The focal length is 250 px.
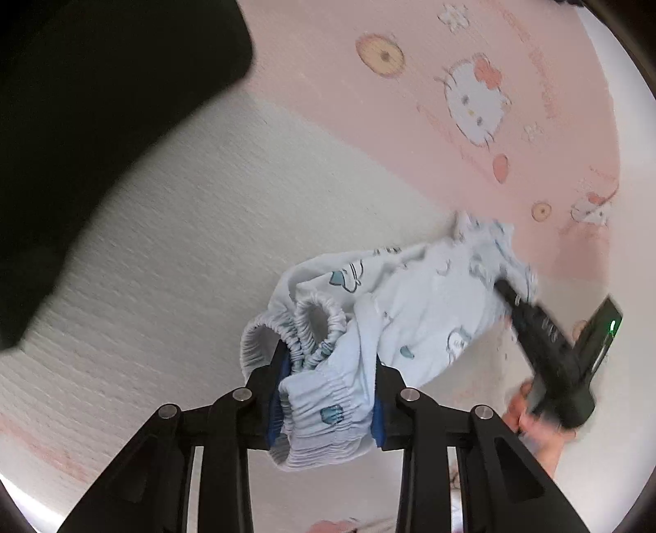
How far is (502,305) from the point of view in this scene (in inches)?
7.89

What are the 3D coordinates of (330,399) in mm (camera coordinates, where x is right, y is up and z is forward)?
(1, -41, 77)

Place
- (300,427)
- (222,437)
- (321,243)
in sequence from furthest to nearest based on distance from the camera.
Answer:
(321,243) > (300,427) > (222,437)

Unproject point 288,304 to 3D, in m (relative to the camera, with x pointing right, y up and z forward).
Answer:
(-0.018, -0.013, 0.114)

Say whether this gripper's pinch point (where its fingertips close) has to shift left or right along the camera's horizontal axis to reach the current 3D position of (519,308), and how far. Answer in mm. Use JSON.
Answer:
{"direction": "right", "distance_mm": 176}

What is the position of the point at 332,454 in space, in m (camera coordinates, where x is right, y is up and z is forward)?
(0.002, -0.072, 0.082)

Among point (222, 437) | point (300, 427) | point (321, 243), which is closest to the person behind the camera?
point (222, 437)

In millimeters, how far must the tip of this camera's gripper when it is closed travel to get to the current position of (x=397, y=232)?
100

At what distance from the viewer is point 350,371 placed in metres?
0.08

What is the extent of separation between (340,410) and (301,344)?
0.098ft

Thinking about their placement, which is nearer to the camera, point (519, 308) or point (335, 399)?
point (335, 399)

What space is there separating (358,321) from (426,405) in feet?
0.14

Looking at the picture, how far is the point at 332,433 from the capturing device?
7.7 centimetres

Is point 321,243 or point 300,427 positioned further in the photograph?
point 321,243

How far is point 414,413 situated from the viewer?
2.55 inches

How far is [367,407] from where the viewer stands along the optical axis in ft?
0.25

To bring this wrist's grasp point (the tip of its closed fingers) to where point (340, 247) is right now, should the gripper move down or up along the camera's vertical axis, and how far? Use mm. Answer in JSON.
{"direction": "up", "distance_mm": 52}

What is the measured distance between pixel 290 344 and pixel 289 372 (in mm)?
11

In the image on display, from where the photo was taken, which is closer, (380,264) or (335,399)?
(335,399)

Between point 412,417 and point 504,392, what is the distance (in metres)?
0.37

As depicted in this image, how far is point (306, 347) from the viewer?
3.71 inches

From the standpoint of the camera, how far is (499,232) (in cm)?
22.5

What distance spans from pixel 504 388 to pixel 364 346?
0.36 m

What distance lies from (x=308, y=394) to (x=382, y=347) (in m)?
0.05

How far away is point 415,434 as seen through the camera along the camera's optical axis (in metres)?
0.06

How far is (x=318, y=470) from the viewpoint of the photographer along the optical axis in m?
0.13

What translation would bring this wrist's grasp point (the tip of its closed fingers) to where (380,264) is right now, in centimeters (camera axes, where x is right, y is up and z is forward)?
(3.4, 4.2, 2.5)
